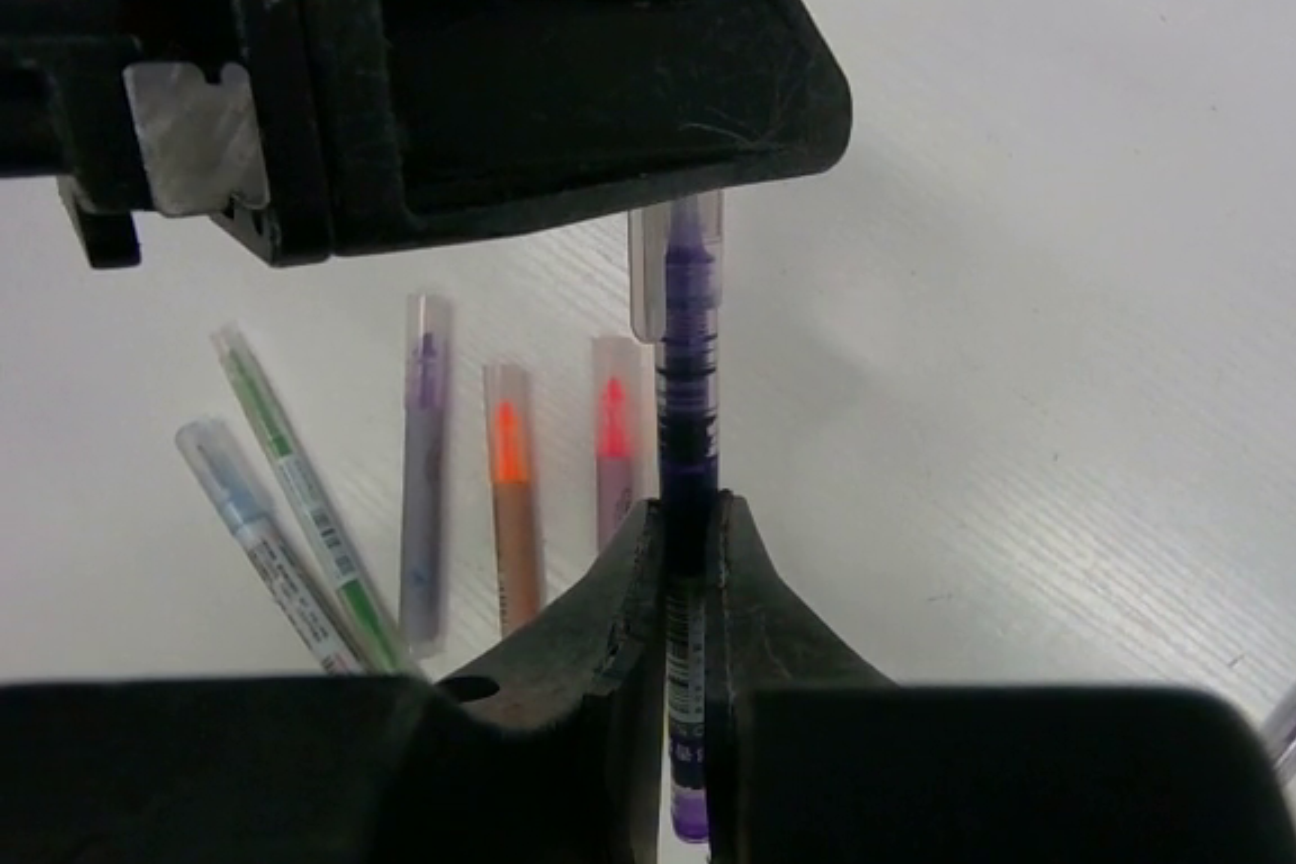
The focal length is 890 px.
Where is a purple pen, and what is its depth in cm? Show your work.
Pixel: (421, 577)
Edge pixels: (421, 655), (427, 295)
Size in the image = √((427 − 421)² + (655 − 295)²) = 360 px
Real size ≈ 11.9 cm
Distance = focal length × real size ÷ size in the image = 890 × 11.9 ÷ 360 = 29.4 cm
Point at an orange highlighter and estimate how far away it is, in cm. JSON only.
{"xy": [507, 381], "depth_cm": 29.2}
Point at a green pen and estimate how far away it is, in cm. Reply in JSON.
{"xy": [322, 527], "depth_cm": 29.3}
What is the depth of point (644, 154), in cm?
10.6
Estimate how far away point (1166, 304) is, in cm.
26.9
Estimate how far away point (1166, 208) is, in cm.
27.2
